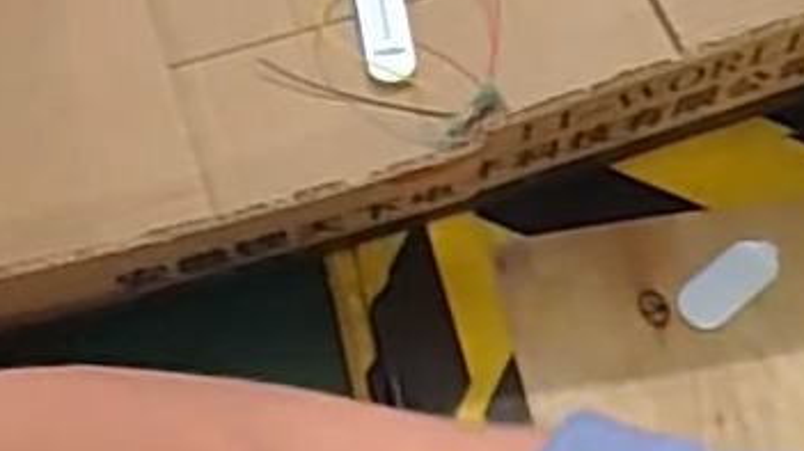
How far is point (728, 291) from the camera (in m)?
0.53
